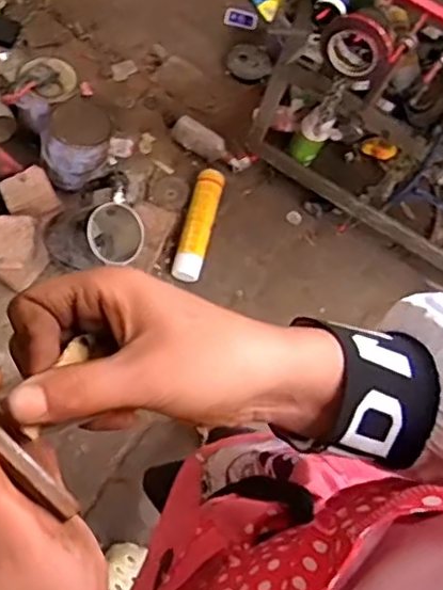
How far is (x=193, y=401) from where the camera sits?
279 mm

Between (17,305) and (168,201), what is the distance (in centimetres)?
136.5

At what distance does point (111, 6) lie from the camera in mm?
1825

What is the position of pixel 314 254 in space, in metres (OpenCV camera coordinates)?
(0.229, -0.108, 1.705)

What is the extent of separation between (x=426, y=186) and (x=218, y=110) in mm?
563

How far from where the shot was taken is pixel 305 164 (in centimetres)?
158.5

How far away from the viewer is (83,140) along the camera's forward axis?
149.4 centimetres

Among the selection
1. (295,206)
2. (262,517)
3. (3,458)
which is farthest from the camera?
(295,206)

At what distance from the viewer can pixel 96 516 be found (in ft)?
4.53

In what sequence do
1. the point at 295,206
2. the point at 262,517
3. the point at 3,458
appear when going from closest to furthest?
the point at 3,458, the point at 262,517, the point at 295,206

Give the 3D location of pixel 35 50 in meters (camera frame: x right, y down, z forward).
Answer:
(-0.513, -0.677, 1.738)

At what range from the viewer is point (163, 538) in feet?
2.91

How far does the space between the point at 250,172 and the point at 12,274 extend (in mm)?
683

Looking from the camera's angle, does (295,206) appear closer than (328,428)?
No

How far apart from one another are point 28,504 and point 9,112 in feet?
4.79

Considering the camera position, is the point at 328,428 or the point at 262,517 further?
the point at 262,517

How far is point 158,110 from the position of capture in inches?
68.25

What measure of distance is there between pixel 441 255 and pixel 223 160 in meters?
0.57

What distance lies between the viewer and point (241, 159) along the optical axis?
66.21 inches

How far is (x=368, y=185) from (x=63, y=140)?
743 millimetres

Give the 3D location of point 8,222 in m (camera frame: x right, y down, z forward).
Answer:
(-0.484, -0.165, 1.450)

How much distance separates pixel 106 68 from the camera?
1764 millimetres
